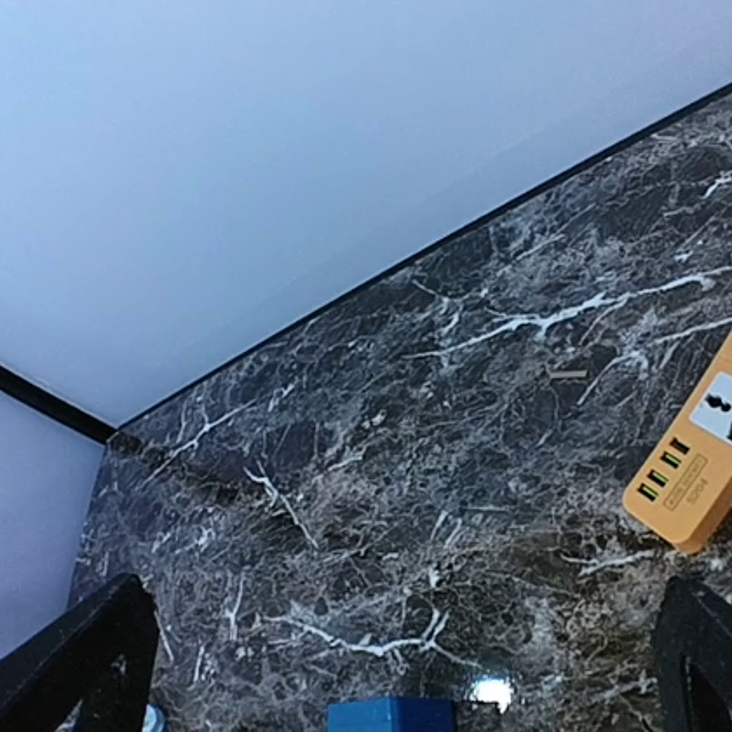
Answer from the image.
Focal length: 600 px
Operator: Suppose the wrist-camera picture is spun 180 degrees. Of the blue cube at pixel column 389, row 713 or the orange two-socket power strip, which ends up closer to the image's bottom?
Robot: The orange two-socket power strip
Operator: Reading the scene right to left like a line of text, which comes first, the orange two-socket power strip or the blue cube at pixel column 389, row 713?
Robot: The orange two-socket power strip
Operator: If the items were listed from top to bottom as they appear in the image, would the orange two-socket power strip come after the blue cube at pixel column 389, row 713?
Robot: No
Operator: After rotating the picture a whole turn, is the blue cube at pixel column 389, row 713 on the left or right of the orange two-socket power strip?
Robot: Left
